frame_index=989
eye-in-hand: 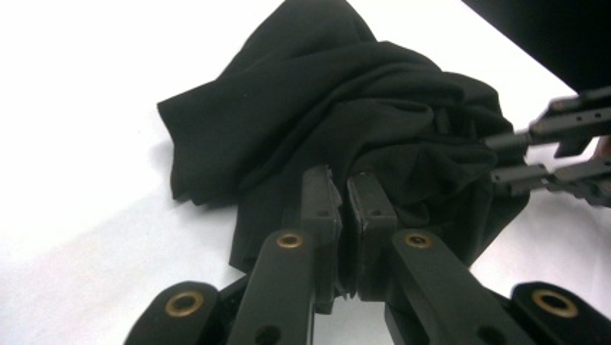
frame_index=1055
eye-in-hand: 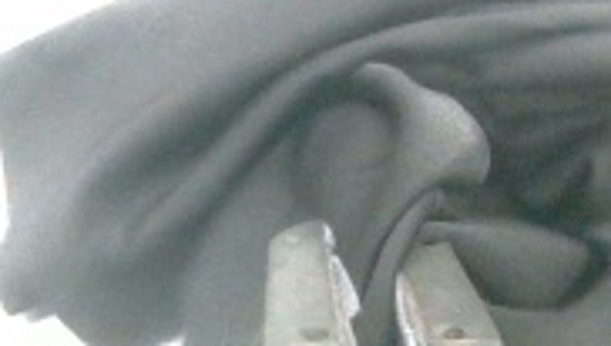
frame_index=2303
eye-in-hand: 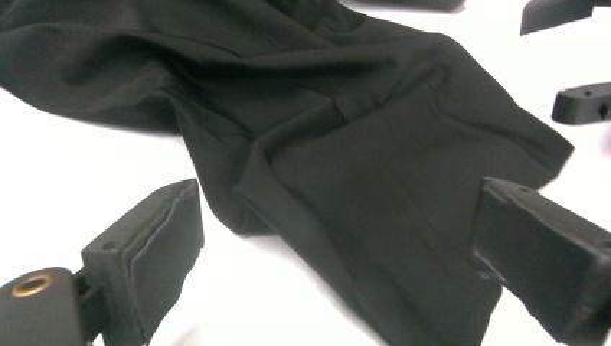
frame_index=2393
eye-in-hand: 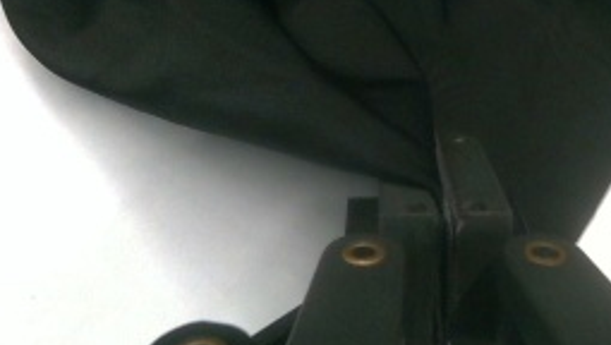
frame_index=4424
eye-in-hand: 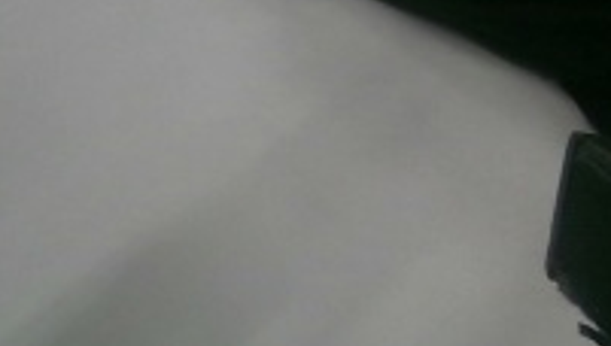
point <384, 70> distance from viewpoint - 18.6 centimeters.
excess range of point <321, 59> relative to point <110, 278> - 4.2 centimeters.
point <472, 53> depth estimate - 19.8 centimeters.
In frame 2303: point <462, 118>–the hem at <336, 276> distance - 13.4 centimeters.
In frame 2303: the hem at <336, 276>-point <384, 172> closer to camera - The hem at <336, 276>.
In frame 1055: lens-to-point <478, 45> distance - 13.1 centimeters.
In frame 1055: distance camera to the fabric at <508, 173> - 14.2 centimeters.
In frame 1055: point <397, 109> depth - 12.4 centimeters.
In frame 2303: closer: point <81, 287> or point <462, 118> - Point <81, 287>.
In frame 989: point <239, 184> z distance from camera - 17.1 centimeters.
